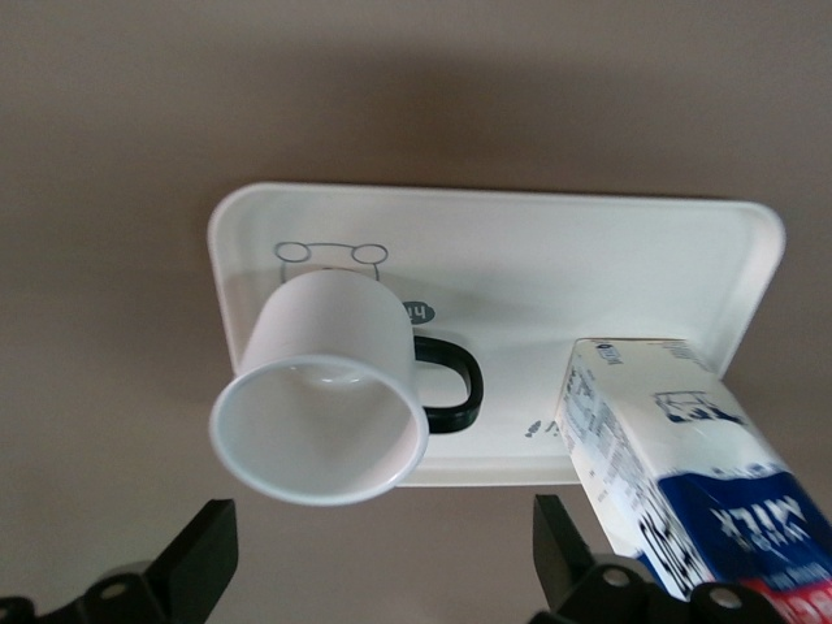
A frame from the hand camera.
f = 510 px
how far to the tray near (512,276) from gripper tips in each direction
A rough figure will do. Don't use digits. Sixty-two millimetres to the right, seventy-five millimetres up, one hundred twenty-seven millimetres forward.
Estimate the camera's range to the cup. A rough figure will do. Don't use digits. Two hundred eighty-four millimetres.
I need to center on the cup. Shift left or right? Left.
